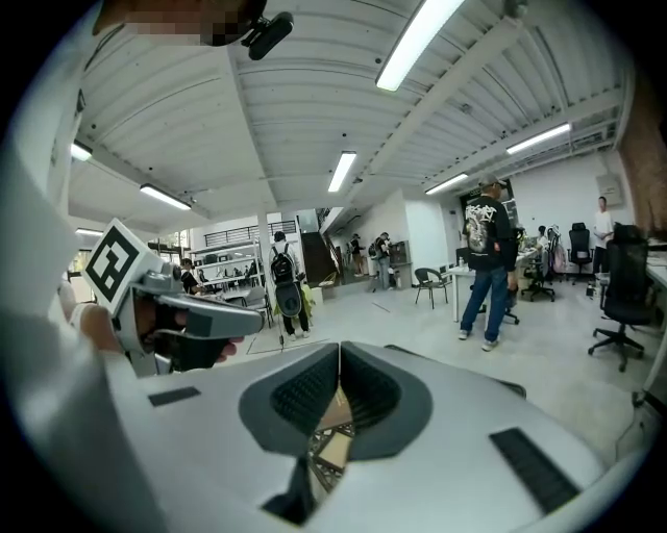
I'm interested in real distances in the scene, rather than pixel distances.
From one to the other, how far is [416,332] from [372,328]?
0.628 m

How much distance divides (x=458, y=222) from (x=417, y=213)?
66.82 inches

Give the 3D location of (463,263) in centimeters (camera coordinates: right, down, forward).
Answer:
(164.7, -0.8, 178.1)

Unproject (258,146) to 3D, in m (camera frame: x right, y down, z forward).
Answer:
(-1.132, -1.666, 1.760)

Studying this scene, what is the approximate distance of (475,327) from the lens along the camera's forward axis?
1.522 m

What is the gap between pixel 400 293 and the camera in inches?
142.92

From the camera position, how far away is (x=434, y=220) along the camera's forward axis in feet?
12.837

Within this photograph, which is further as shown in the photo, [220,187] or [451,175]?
[451,175]

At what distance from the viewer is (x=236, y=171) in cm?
203.1

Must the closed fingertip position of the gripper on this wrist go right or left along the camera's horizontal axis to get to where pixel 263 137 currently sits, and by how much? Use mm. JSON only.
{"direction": "left", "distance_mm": 1007}

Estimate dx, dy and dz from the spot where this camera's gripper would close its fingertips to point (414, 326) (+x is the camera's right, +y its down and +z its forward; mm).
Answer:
(1052, 815, 1893)

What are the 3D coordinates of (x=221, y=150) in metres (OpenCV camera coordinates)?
(-1.559, -1.510, 1.511)

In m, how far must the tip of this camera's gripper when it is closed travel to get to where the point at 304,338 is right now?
2.355

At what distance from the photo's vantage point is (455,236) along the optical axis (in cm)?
410.7

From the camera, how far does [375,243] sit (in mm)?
4063

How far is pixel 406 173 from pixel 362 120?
2.008 metres

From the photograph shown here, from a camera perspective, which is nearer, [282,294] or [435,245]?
[282,294]

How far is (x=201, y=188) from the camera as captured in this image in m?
2.099

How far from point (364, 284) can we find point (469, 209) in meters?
3.421

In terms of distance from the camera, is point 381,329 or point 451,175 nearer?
point 381,329

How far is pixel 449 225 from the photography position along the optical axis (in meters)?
4.062

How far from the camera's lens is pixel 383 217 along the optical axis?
4589mm

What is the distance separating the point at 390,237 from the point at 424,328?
306.9cm

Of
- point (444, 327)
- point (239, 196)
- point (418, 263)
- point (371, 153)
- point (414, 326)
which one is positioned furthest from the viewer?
point (418, 263)

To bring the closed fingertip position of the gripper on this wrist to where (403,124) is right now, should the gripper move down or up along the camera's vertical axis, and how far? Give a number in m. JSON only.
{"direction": "up", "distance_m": 1.948}

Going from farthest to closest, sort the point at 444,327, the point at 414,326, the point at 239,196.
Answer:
1. the point at 239,196
2. the point at 414,326
3. the point at 444,327

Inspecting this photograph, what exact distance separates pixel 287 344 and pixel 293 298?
0.702 meters
